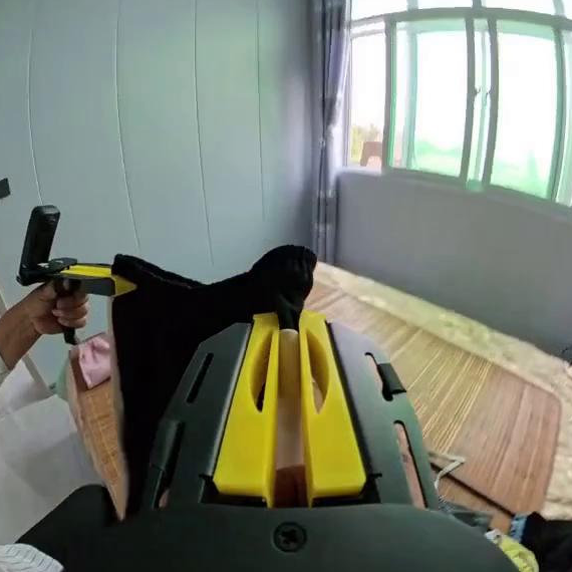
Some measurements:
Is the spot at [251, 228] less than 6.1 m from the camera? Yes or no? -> Yes.
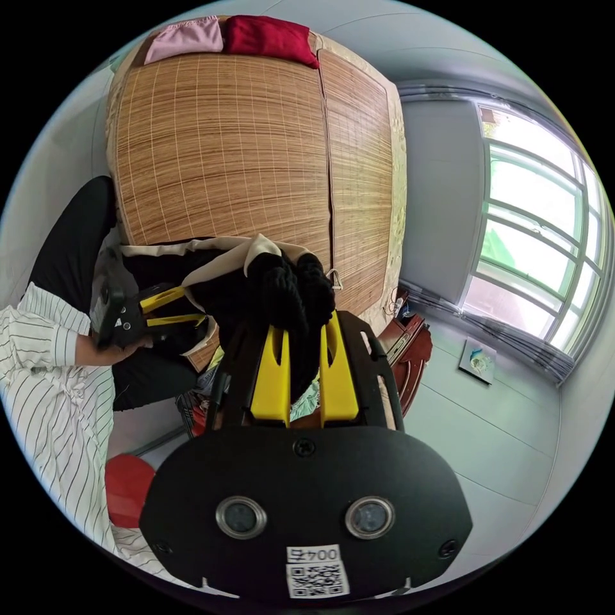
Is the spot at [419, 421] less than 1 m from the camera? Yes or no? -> No.
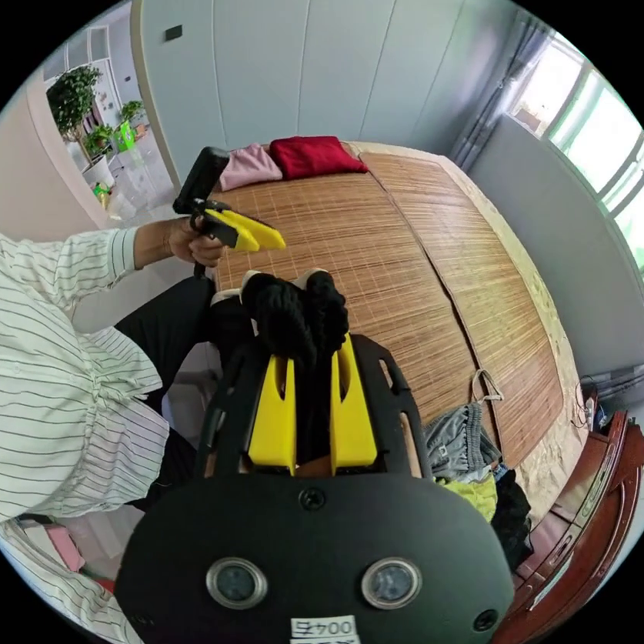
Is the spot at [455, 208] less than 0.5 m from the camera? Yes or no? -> No.
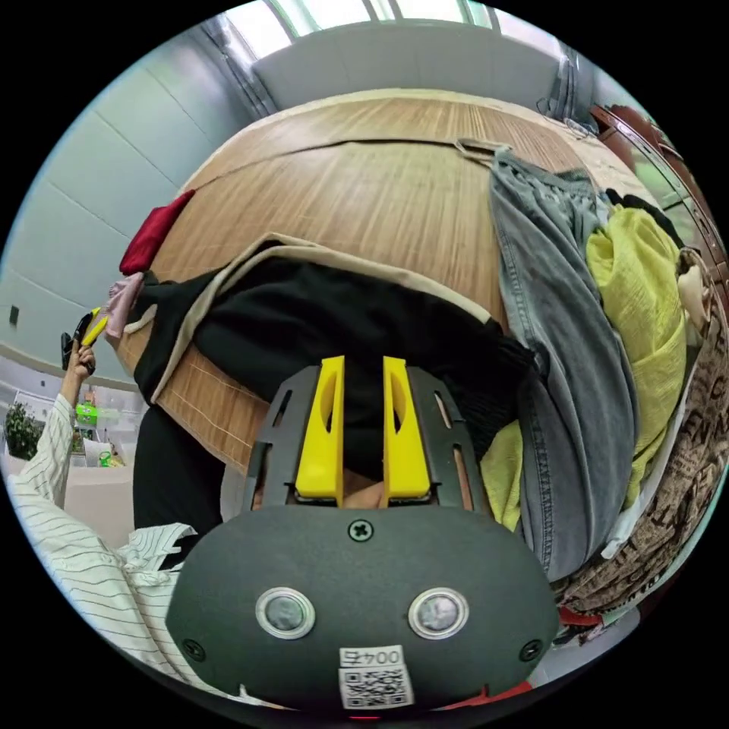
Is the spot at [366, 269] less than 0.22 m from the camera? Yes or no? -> No.
